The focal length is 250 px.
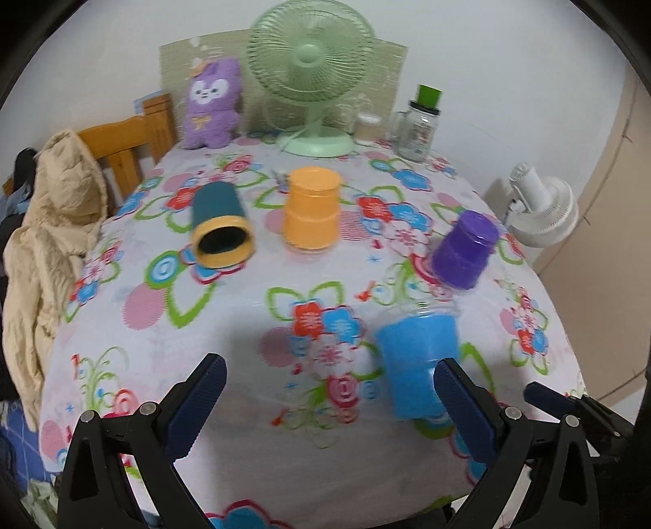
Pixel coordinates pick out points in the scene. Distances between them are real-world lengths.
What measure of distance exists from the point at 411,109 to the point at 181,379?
1.995 ft

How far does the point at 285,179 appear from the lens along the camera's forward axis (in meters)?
0.38

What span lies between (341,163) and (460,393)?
45.3 centimetres

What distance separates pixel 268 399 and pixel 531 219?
2.823 feet

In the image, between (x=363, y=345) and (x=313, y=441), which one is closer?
(x=313, y=441)

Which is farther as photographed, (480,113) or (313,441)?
(480,113)

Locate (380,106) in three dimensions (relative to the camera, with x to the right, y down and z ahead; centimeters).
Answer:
(13.3, -45.3, 51.1)

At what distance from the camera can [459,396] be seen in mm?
82

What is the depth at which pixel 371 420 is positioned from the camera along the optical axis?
0.18 meters

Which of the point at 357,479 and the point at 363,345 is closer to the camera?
the point at 357,479

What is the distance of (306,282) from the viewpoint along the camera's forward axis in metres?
0.26

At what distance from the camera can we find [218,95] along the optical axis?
375 millimetres

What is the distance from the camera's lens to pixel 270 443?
0.515 ft

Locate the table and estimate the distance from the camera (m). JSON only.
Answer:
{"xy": [228, 467], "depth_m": 0.139}

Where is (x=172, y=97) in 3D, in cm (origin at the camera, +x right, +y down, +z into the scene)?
(-38.7, -46.4, 39.7)

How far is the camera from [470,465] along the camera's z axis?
0.15 meters

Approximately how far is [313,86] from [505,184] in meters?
0.80

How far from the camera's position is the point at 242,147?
459 mm
